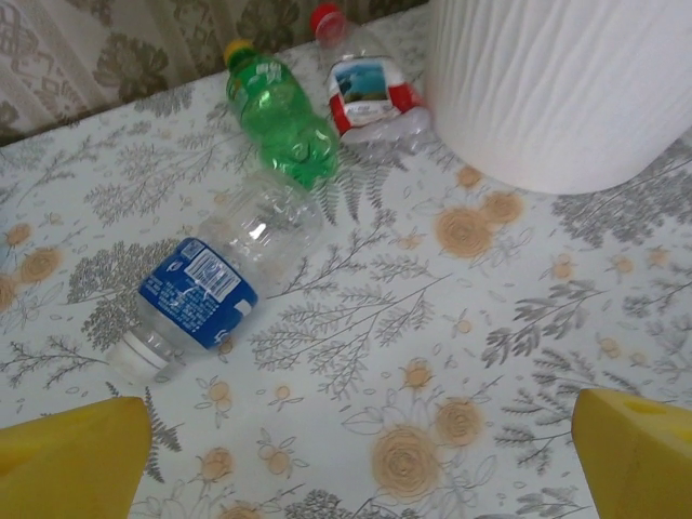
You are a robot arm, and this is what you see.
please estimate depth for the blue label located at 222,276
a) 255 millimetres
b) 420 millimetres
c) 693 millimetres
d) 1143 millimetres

a) 255 millimetres

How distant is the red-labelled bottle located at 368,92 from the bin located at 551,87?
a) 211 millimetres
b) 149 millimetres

b) 149 millimetres

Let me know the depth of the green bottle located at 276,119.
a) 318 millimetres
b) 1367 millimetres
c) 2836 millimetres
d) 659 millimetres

a) 318 millimetres

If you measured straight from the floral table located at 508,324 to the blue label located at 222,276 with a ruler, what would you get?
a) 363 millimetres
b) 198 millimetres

b) 198 millimetres

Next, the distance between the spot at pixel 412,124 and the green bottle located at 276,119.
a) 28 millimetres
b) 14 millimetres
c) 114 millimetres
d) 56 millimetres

c) 114 millimetres

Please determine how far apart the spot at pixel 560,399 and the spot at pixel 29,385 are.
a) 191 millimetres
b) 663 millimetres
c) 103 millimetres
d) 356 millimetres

d) 356 millimetres

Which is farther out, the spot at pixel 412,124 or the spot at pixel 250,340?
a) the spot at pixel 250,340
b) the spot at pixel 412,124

b) the spot at pixel 412,124

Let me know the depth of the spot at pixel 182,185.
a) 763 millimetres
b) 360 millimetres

b) 360 millimetres

